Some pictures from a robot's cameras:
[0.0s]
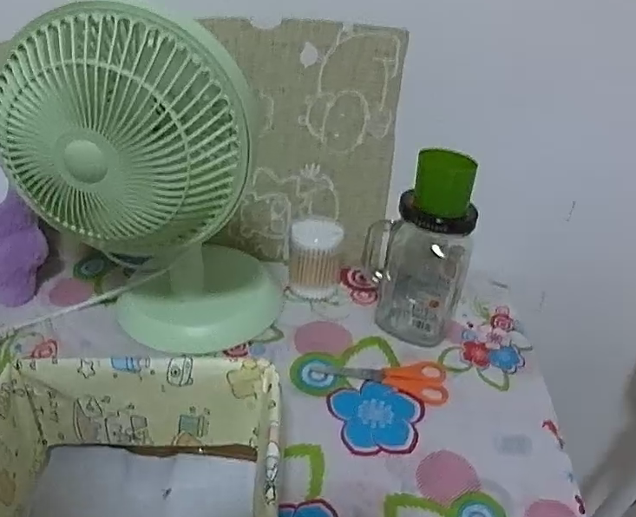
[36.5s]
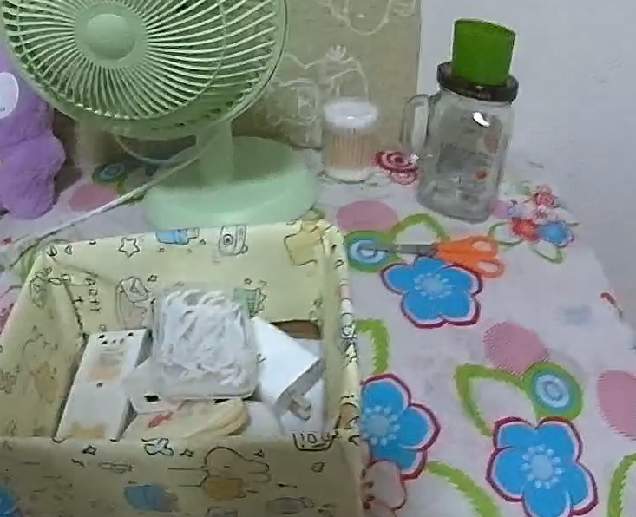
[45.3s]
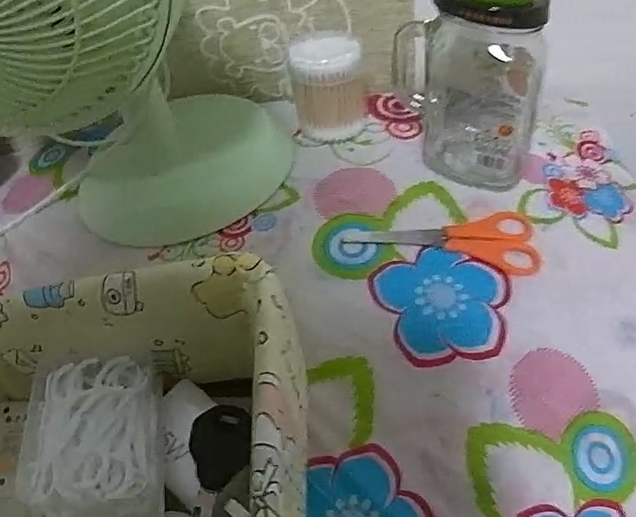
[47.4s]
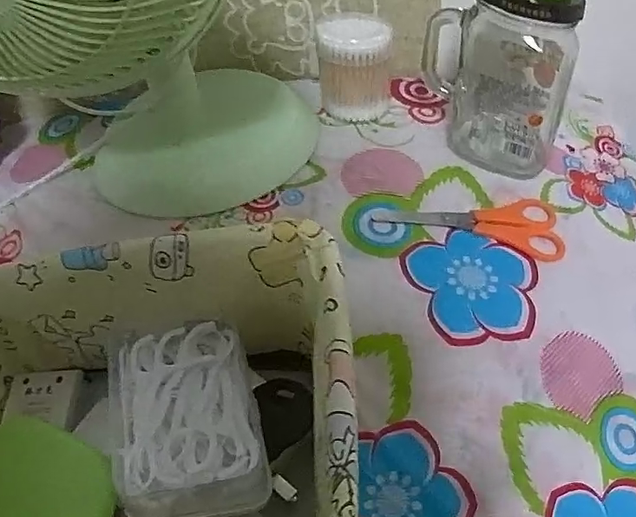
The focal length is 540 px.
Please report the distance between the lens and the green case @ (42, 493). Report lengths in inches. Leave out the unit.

7.2

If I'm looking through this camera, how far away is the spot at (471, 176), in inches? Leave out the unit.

14.7

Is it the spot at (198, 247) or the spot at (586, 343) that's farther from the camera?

spot at (586, 343)

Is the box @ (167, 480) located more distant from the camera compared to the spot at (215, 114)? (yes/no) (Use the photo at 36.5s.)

no

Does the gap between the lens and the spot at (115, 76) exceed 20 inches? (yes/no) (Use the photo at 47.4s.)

no

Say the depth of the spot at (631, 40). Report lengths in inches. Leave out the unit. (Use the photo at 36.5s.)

20.2

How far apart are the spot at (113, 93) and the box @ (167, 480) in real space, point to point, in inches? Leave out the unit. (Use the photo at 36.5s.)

10.5

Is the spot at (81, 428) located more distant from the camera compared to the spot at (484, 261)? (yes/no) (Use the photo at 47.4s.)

no

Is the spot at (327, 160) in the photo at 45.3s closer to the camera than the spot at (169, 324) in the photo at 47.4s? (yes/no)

no

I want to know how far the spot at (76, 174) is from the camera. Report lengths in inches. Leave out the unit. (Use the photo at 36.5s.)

23.2

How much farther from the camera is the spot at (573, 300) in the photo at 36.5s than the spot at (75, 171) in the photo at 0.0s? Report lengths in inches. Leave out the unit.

3.2

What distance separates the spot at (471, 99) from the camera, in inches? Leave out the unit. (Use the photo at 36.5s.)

16.8

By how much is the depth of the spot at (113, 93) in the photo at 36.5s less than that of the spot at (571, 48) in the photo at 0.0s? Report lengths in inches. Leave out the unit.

6.1

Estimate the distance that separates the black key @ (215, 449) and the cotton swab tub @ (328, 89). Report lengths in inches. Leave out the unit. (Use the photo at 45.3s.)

10.8

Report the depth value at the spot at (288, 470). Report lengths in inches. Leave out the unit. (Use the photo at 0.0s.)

15.1

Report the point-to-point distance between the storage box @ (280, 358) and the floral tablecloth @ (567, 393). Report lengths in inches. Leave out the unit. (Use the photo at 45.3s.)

6.8

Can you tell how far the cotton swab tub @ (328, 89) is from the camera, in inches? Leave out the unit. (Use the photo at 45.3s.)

15.2

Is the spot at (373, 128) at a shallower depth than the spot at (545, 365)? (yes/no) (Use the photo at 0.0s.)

yes

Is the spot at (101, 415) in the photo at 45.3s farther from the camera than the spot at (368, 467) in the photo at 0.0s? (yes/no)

no

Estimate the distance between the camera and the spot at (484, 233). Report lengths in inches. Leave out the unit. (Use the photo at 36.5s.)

19.4

